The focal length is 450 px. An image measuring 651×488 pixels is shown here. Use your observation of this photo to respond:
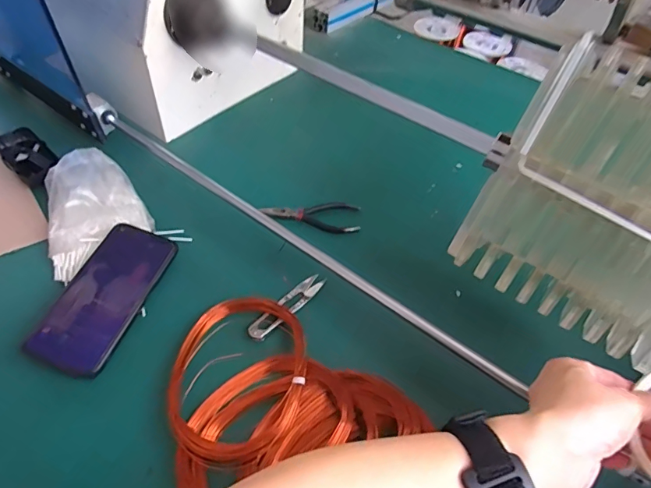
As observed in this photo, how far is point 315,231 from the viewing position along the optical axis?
55.2 centimetres

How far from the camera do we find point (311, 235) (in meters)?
0.55

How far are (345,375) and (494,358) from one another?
158 mm

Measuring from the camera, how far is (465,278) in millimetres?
499

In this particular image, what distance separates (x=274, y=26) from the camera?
70.2 cm

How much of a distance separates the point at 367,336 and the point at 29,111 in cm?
69.9

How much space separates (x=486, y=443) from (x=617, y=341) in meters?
0.18

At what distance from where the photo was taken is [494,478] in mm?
230

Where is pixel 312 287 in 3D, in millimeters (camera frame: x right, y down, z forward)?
(-15, 48, 488)

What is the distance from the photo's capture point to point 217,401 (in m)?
0.40

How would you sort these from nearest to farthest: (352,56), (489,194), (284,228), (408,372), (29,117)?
(489,194)
(408,372)
(284,228)
(29,117)
(352,56)

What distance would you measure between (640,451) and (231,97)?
653 mm

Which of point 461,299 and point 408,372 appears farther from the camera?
point 461,299

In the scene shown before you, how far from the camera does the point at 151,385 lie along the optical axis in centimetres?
49.4

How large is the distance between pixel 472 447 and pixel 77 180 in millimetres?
518

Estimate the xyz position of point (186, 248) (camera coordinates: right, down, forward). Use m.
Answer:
(-0.163, 0.005, 0.516)

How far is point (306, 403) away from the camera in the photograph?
39.6cm

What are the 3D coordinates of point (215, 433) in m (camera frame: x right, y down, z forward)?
(-0.095, 0.163, 0.380)

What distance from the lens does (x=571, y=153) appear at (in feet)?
1.68

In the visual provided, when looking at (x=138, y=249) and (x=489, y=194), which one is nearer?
(x=489, y=194)

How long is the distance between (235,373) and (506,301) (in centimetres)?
28.2

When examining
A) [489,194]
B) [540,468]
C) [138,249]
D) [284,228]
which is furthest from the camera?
[284,228]

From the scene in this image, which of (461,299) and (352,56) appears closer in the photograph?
(461,299)
